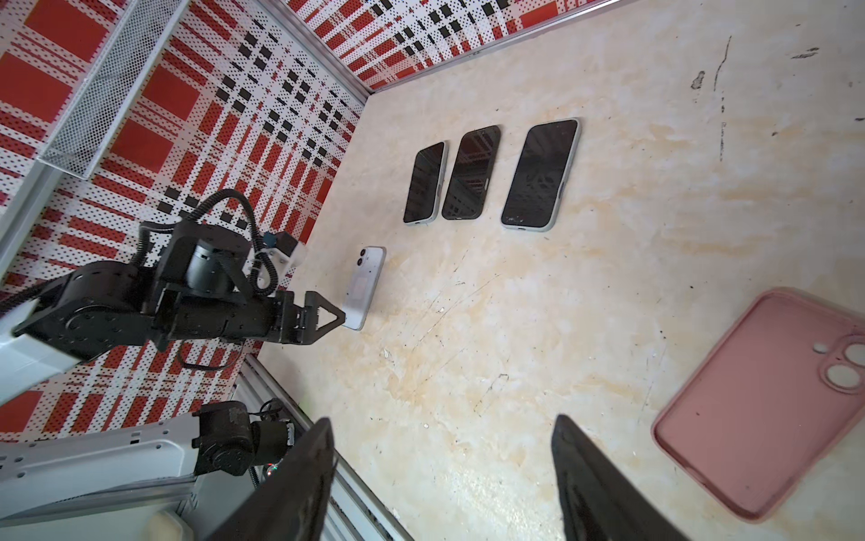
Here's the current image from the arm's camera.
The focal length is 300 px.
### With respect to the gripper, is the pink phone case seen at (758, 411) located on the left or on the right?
Right.

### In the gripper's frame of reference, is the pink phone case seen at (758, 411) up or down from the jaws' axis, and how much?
Down: 10 cm.

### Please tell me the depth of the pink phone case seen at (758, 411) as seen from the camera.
Roughly 22 cm.

